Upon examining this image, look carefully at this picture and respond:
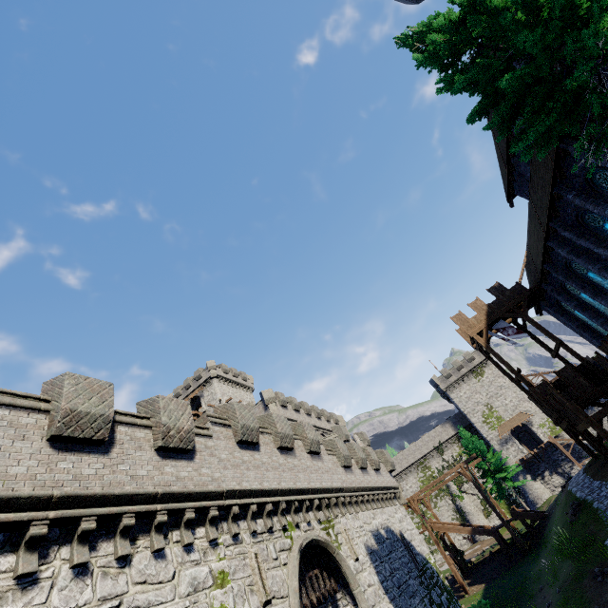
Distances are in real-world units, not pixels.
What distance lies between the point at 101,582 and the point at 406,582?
59.3 feet

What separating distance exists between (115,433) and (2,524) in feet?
10.1

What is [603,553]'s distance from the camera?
12.9m

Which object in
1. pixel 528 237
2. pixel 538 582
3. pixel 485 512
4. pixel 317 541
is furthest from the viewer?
pixel 485 512

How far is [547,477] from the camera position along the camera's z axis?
44375mm

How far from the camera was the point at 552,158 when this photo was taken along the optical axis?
1551cm

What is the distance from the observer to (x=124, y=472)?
842 centimetres

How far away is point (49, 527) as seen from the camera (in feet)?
22.2

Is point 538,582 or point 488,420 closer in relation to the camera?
point 538,582

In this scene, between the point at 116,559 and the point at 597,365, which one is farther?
the point at 597,365

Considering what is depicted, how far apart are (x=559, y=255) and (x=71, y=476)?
28002 mm

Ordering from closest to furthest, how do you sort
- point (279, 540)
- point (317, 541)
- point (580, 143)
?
1. point (580, 143)
2. point (279, 540)
3. point (317, 541)

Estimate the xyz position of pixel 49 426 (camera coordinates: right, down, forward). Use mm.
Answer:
(-6354, 3053, 7602)

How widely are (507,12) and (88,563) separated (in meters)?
17.8

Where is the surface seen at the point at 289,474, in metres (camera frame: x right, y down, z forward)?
(-0.71, 8.21, 14.63)

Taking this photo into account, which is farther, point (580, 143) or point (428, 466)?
point (428, 466)

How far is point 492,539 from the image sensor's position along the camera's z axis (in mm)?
43375

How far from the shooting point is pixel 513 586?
20.2 metres

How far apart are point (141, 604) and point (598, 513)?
20970mm

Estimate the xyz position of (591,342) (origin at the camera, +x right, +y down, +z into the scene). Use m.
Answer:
(24.09, 3.23, 25.48)

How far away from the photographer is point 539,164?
18.0 meters

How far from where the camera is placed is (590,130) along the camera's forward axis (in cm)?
887

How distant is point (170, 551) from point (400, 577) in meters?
15.8
